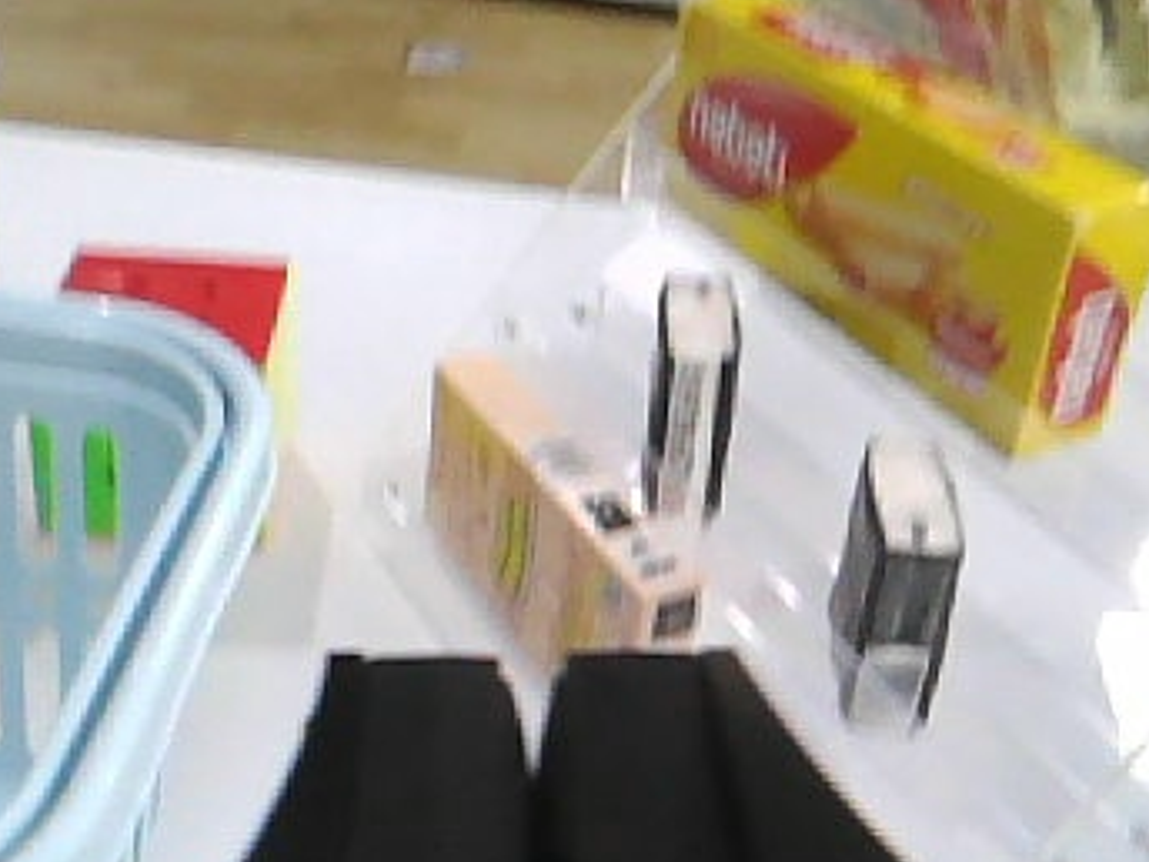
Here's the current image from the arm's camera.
When the small carton at column 970, row 238 is dragged toward the photo's centre, which side of it trails, right or left?

right

Which half of the photo could you skip when looking for the small carton at column 970, row 238, right or left?

left

